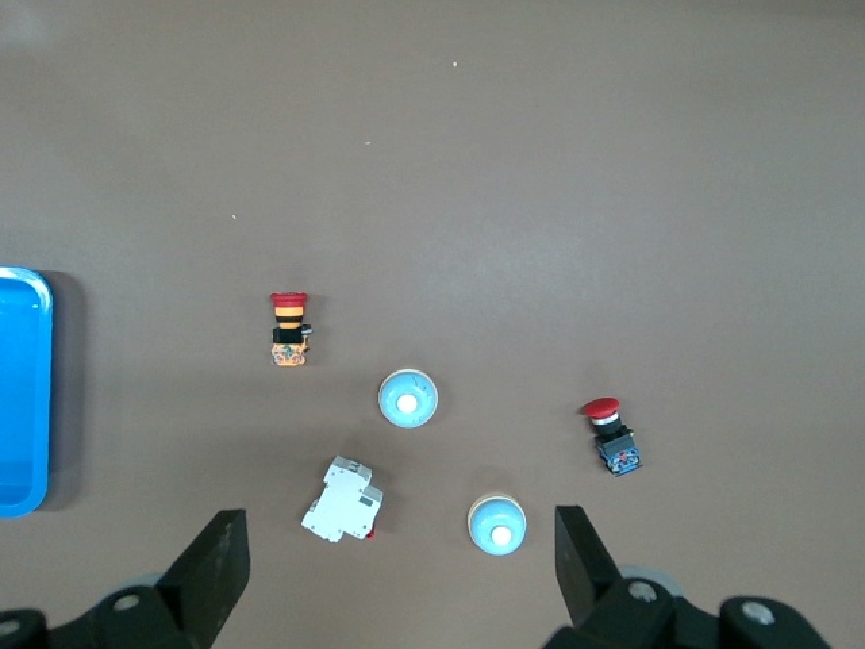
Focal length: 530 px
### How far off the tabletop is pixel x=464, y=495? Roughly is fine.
0 millimeters

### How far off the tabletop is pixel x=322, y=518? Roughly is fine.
36 millimeters

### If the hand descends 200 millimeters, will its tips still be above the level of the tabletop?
yep

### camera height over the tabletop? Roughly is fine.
574 millimeters

